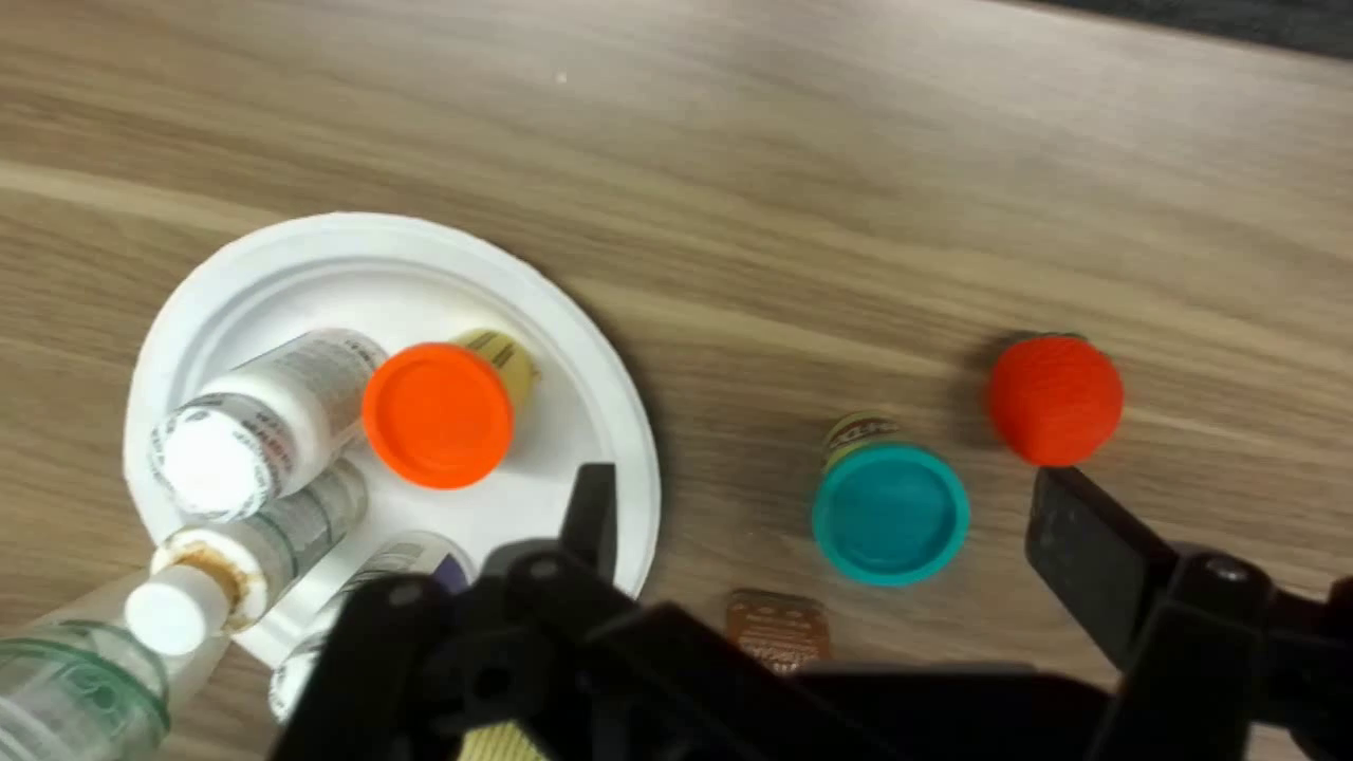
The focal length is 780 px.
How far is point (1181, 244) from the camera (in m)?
0.276
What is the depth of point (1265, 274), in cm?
27.6
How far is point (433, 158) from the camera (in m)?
0.291
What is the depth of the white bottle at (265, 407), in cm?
25.8
